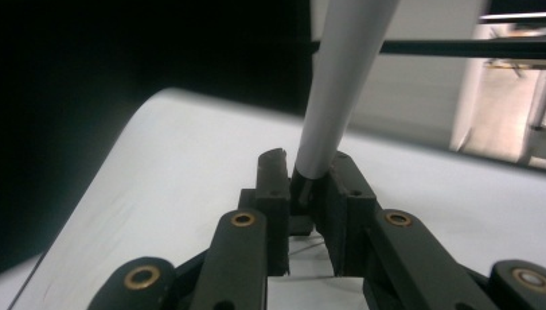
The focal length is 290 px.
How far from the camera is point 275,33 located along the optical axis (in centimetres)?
126.3

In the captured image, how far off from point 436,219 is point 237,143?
4.06 inches

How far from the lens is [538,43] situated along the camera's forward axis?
1.939 feet

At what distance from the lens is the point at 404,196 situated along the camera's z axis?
107 millimetres

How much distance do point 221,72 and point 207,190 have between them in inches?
44.02

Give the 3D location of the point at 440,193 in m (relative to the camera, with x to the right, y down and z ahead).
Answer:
(0.059, 0.013, 0.101)

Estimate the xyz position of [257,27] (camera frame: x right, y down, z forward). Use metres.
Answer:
(-0.064, -0.531, 1.224)

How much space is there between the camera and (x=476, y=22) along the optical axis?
112.1 cm

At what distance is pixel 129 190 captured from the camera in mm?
194

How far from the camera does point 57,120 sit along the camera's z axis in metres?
0.800

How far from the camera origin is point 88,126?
0.861 metres

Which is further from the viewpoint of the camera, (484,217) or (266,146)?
(266,146)

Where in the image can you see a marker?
[342,82]

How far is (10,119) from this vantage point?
28.54 inches

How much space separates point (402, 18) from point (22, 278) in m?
1.453

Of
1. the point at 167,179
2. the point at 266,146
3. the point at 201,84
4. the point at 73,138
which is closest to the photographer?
the point at 266,146

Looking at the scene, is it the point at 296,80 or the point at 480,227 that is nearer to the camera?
the point at 480,227

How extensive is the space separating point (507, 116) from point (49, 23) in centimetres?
281.1
